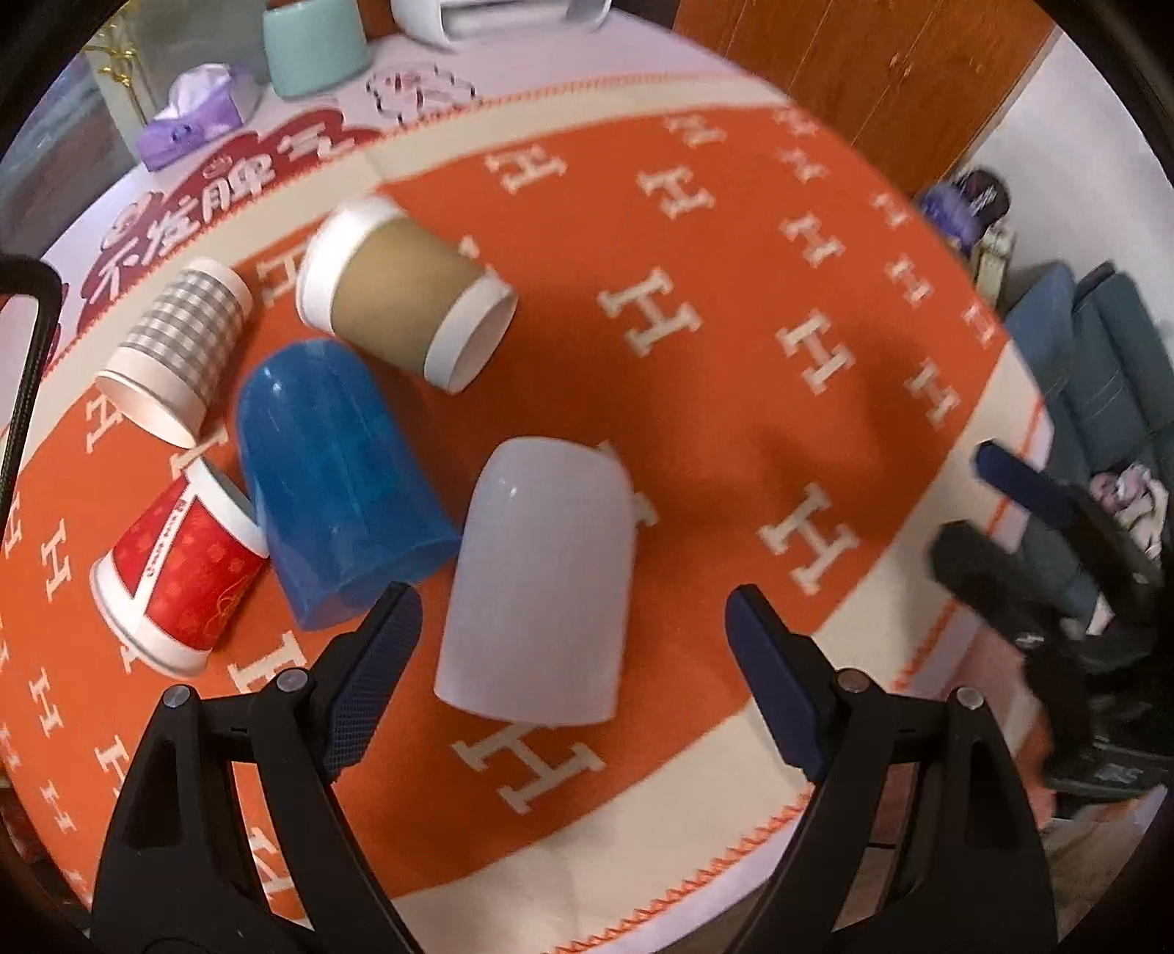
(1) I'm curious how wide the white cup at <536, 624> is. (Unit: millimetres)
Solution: 62
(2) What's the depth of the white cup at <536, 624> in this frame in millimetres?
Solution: 136
